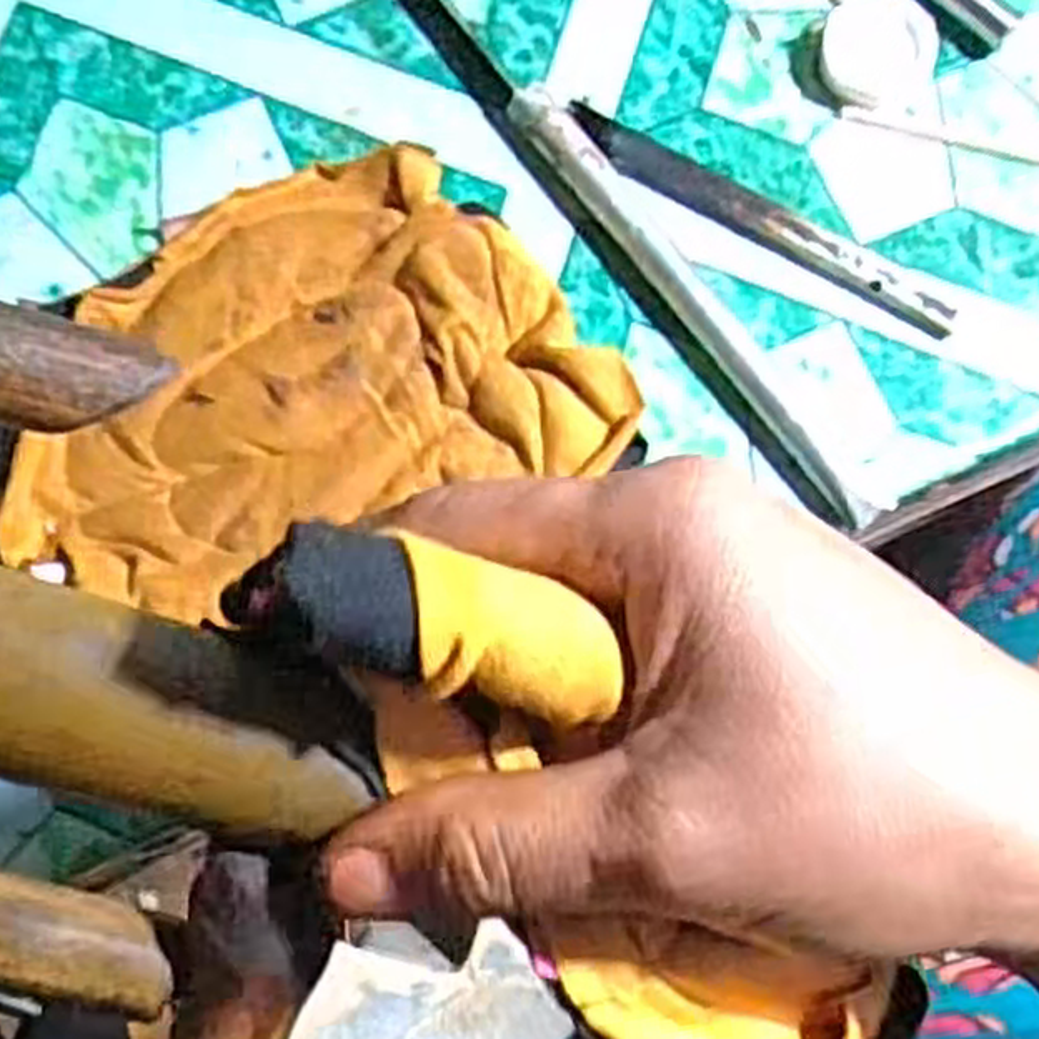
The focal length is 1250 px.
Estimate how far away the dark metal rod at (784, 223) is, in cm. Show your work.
Edge pixels: (569, 114), (954, 315)
Actual span ≈ 12.6 cm
Span in pixels = √((954 − 569)² + (315 − 114)²) = 434 px
Distance from the camera = focal length × actual span / span in pixels = 1250 × 12.6 / 434 = 36.3 cm
